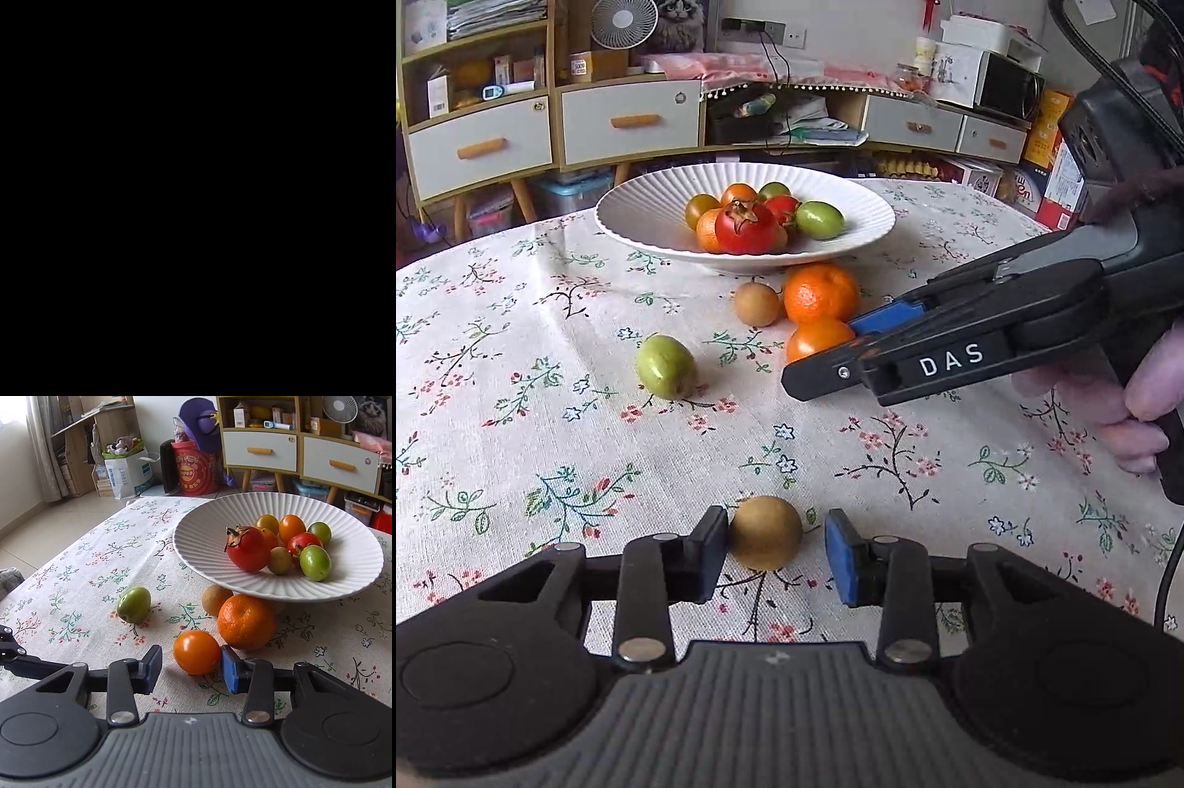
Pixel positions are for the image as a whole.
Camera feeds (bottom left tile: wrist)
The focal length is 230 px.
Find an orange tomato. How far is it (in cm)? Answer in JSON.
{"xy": [196, 652], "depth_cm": 13.3}
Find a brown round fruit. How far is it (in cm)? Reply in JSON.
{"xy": [215, 600], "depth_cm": 18.0}
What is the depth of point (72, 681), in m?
0.07
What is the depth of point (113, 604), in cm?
22.0
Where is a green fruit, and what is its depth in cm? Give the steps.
Pixel: (134, 603)
Endpoints: (126, 622), (143, 587)
Size in the image = sqrt((143 - 126)**2 + (622 - 587)**2) = 39 px
Physical size ~ 3.4 cm
Depth = focal length * physical size / size in the image = 230 * 3.4 / 39 = 20.1 cm
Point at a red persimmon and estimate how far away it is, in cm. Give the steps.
Pixel: (246, 552)
Endpoints: (224, 546), (268, 551)
Size in the image = sqrt((268 - 224)**2 + (551 - 546)**2) = 44 px
Physical size ~ 3.6 cm
Depth = focal length * physical size / size in the image = 230 * 3.6 / 44 = 18.8 cm
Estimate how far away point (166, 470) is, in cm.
118.0
